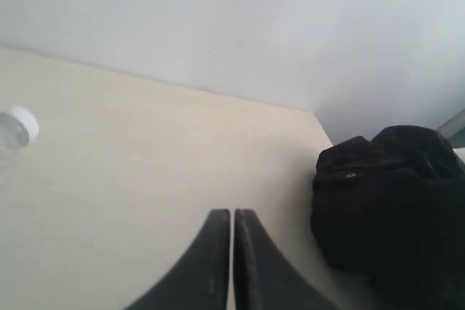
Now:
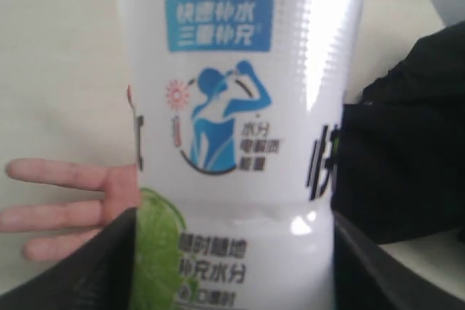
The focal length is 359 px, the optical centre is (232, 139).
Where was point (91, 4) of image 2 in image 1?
[39, 107]
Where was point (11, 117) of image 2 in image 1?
out of view
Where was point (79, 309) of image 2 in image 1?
on the gripper
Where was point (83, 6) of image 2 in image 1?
[30, 109]
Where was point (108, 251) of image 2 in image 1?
on the gripper
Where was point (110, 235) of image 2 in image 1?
on the gripper
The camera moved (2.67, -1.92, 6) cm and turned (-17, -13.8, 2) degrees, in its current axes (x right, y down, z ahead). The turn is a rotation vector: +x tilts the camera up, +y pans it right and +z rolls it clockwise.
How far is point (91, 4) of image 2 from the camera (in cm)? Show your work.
Match in image 1: (39, 107)
Lens distortion: small
With the camera's turn undone = (39, 107) rotated by (17, 13.8, -2) degrees = (128, 7)
Parallax in x = 128 − 91 = 37 px
Pixels from centre = 128 − 232 = -104 px
Depth = (focal length × move right − pixels from centre × move ahead) ÷ parallax = (359 × 2.67 − (-104) × 6) ÷ 37 = (958.53 − (-624)) ÷ 37 = 1582.53 ÷ 37 = 42.8 cm
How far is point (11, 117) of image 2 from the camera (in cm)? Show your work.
Match in image 1: out of view, so can't triangulate
Depth by eye ≈ 33.5 cm
